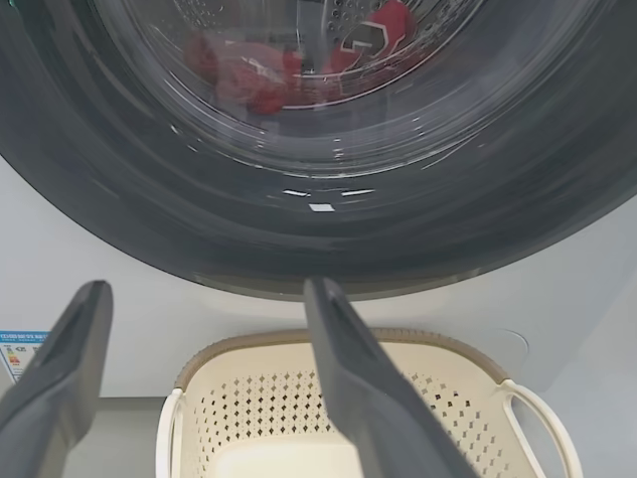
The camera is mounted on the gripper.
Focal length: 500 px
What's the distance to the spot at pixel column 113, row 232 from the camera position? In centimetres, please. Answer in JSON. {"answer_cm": 28.9}
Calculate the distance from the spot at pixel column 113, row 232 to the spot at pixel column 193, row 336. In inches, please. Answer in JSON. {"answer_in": 6.3}
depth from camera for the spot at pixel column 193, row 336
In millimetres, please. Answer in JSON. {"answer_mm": 421}
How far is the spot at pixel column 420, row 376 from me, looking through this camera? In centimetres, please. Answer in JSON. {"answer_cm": 45.8}
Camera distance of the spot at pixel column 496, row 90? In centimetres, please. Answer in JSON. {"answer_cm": 34.4}
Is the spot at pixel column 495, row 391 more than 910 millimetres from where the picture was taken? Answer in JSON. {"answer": false}
